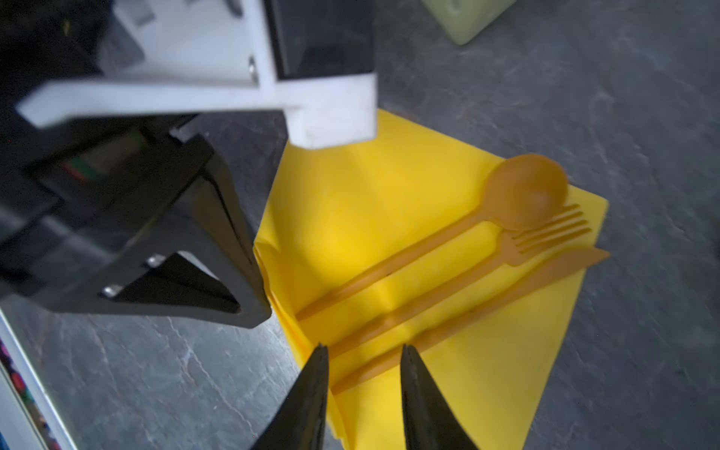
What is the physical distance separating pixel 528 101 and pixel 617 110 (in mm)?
57

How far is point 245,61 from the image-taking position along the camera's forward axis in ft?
0.207

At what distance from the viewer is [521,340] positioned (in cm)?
16.0

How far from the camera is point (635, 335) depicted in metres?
0.160

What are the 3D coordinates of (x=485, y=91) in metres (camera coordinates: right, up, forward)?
(0.077, 0.075, 0.162)

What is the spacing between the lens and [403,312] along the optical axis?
158 mm

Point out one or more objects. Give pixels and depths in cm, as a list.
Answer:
- soft paper napkin [370,202]: 16.0 cm

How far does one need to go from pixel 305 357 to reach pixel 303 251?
0.201 ft

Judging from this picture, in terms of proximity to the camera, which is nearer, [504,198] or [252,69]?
[252,69]

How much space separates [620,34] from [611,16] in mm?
13

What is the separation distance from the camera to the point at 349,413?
16.0 cm

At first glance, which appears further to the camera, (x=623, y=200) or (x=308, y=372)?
(x=623, y=200)

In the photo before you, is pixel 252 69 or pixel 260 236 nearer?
pixel 252 69

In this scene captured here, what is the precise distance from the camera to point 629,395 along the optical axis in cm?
16.0

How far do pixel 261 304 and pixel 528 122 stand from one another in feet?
0.620

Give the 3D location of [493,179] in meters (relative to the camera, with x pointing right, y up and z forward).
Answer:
(0.079, 0.021, 0.155)

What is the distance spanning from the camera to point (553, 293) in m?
0.160

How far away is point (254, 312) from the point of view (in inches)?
5.18
